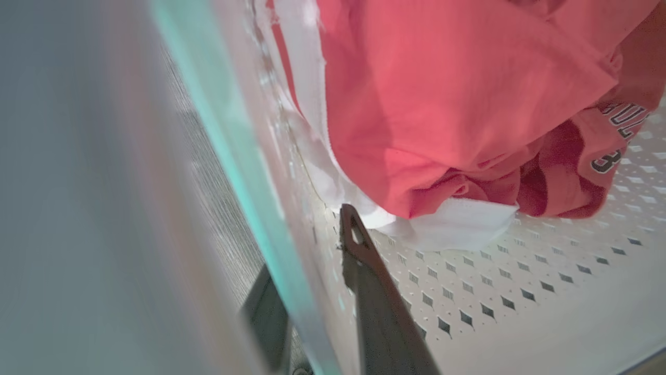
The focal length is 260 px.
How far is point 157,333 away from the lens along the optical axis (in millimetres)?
313

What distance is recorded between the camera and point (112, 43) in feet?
0.671

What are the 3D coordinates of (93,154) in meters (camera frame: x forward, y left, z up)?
(0.233, 0.226, 0.024)

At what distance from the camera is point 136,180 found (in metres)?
0.246

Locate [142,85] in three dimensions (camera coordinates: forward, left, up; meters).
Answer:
(0.218, 0.167, 0.083)

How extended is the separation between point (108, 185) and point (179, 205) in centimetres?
7.0

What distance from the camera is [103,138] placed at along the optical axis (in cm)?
23.0

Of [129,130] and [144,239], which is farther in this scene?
[144,239]

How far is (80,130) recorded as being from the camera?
225mm

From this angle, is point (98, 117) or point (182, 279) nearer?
point (98, 117)

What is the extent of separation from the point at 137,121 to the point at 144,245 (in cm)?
13.3

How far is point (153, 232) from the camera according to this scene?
26.6cm

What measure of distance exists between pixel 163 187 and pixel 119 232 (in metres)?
0.074

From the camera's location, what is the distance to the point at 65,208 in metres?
0.246

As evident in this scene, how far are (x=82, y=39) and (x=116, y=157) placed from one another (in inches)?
4.07

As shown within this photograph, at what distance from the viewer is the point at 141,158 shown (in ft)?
0.785

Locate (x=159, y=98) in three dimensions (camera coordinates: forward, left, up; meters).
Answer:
(0.223, 0.154, 0.073)

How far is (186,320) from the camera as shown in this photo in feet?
1.007

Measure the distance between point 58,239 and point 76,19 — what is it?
0.725 ft

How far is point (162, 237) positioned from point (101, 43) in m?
0.188
